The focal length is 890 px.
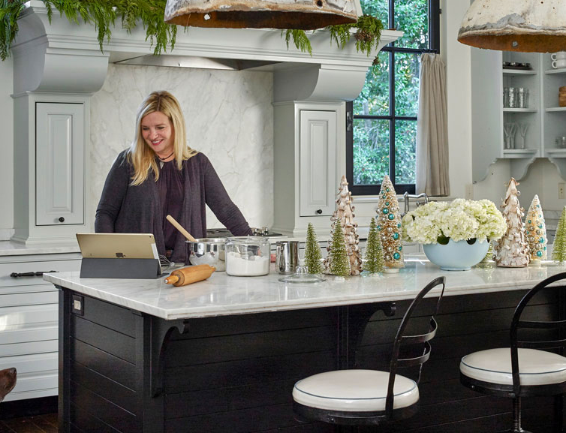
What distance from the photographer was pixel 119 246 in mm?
3360

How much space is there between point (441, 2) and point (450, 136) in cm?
104

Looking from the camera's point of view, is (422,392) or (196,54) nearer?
(422,392)

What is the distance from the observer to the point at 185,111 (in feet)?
18.7

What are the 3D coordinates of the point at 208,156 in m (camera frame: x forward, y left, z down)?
(5.89, 0.49, -0.40)

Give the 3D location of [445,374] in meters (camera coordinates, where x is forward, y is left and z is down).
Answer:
(3.54, -0.64, 0.62)

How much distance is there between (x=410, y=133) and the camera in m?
6.78

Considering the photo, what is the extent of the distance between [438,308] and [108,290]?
1.15m

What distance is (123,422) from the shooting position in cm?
313

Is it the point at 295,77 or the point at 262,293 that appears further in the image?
the point at 295,77

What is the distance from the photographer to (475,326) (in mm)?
3604

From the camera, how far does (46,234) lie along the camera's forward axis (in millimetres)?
4932

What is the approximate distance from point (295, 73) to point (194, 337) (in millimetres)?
3045

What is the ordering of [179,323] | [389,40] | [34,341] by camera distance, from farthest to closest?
[389,40] > [34,341] > [179,323]

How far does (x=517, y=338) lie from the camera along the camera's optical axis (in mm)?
3381

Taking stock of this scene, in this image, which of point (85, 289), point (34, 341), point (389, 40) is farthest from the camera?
point (389, 40)

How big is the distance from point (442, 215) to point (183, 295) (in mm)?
1200

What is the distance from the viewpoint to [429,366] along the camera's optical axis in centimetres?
349

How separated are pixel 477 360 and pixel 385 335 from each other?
0.35 meters

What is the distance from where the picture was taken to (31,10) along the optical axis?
461 centimetres

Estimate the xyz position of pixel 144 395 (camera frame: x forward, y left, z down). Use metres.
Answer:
(2.94, 0.45, 0.59)

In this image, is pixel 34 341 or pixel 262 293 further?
pixel 34 341

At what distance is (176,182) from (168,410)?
1.34 meters
